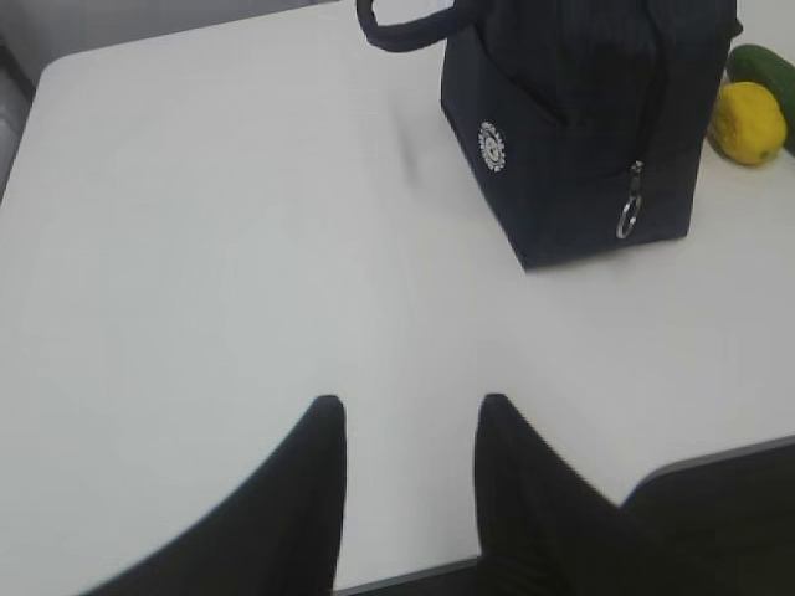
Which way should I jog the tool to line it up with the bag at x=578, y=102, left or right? right
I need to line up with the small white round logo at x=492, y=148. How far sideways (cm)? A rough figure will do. 6 cm right
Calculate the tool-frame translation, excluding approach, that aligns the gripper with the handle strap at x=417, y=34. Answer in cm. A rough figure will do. 1 cm right, then 8 cm up
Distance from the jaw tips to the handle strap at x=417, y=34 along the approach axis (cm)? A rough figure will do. 28 cm
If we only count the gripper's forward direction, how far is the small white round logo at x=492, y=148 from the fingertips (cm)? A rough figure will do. 31 cm
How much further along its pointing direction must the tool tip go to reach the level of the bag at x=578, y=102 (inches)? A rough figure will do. 9 in
